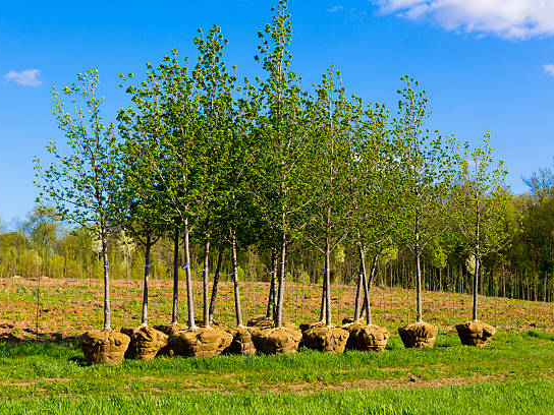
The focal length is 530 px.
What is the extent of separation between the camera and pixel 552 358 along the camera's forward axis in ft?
55.3

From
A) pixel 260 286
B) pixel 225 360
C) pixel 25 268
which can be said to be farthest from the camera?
pixel 25 268

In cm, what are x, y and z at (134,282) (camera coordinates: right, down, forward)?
(-965, 508, 3603)

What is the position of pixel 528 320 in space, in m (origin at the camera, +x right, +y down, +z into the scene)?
(12.97, 5.87, 27.30)

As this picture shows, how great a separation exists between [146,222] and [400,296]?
23.1 m

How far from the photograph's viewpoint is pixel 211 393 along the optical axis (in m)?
10.8

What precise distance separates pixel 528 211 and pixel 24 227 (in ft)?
196

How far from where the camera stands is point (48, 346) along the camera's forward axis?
52.3 feet

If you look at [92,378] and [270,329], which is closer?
[92,378]

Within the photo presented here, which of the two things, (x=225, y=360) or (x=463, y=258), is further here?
(x=463, y=258)

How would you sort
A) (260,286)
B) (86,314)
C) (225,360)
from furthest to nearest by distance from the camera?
(260,286) → (86,314) → (225,360)

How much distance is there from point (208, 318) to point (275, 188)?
4582 mm

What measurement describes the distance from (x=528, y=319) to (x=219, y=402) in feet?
75.4

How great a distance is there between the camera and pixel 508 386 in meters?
11.6

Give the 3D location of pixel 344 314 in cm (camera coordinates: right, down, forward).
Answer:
(347, 550, 2709)

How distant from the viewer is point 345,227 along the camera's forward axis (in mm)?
17831

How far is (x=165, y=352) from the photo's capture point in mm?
14901

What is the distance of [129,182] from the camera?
1575 cm

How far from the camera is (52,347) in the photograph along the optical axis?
1577 centimetres

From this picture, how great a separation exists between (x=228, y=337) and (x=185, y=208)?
3.90 meters

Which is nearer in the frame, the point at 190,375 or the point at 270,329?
the point at 190,375

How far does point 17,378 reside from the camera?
12.5 meters

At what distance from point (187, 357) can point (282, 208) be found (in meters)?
5.10
